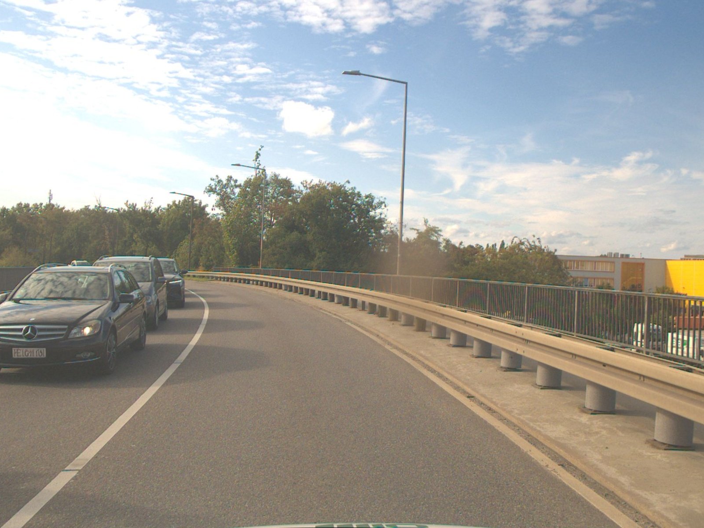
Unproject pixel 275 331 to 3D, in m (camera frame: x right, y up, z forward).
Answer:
(-1.68, -1.41, 15.54)

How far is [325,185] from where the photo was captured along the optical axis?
218 ft

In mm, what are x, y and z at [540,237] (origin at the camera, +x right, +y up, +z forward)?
(17496, 2347, 66599)

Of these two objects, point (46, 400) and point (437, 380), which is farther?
point (437, 380)

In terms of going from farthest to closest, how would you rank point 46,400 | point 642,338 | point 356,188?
point 356,188, point 642,338, point 46,400

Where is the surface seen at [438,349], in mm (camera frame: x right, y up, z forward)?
(1461, -1367, 12009)

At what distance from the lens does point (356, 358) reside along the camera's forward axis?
1134 centimetres

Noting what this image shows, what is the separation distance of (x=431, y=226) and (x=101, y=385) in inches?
2565

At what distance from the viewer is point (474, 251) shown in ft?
219

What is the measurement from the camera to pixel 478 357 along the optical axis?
10.9m

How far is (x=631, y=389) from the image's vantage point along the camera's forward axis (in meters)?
5.86

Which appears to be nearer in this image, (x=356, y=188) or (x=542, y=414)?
(x=542, y=414)

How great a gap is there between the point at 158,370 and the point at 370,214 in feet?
163

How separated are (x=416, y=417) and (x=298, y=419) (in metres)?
1.19

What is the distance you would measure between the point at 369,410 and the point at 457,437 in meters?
1.29

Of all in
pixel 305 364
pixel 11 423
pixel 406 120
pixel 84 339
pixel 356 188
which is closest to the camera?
pixel 11 423

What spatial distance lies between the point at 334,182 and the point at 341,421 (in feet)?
197

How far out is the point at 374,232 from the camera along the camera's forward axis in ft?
191

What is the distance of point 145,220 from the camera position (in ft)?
258

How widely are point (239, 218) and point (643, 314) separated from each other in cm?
5384

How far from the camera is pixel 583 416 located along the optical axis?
6.89m

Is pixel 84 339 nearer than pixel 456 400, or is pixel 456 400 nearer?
pixel 456 400

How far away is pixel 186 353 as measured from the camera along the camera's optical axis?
11.9 meters
